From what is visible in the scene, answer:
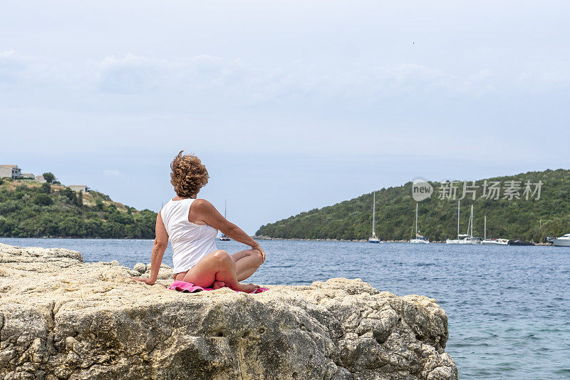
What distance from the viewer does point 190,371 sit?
440 centimetres

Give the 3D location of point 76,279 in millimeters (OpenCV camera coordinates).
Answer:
(-2283, 984, 5852)

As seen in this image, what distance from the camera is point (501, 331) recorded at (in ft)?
45.7

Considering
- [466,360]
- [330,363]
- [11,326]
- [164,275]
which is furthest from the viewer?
[466,360]

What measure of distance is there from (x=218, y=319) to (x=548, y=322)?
14.3 meters

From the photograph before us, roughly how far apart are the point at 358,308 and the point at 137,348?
7.61 ft

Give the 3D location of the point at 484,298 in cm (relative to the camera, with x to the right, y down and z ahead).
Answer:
(786, 426, 2100)

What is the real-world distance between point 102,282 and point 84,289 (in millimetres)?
493

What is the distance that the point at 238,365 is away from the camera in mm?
4570

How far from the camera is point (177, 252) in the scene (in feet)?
17.8

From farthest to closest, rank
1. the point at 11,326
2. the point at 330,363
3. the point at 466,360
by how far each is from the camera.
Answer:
the point at 466,360
the point at 330,363
the point at 11,326

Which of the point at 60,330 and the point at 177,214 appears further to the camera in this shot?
the point at 177,214

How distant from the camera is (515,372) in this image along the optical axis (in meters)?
9.95

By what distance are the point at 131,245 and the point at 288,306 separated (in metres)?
76.4

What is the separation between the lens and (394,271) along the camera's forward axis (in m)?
34.4

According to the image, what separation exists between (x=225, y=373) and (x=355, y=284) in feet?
8.31

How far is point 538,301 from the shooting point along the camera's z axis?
20922 mm

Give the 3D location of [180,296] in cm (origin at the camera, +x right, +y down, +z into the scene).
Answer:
(-89, 91, 456)

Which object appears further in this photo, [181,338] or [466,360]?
[466,360]

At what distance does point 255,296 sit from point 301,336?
548mm

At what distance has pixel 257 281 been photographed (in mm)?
22250

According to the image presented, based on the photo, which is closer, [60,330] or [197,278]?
[60,330]

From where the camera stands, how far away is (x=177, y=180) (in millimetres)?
5344
